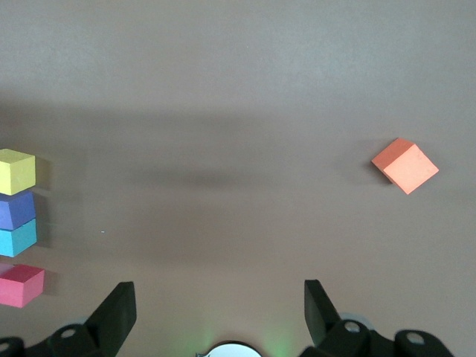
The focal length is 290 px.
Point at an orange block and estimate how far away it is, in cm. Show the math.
Pixel: (405, 166)
Edges: (387, 146), (423, 183)
Apparent size = √((423 - 387)² + (183 - 146)²) = 52 px
Physical size ≈ 8.2 cm
Distance = focal length × physical size / apparent size = 290 × 8.2 / 52 = 45.7 cm
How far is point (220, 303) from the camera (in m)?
0.635
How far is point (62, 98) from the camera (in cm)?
52.4
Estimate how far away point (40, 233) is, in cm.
62.2
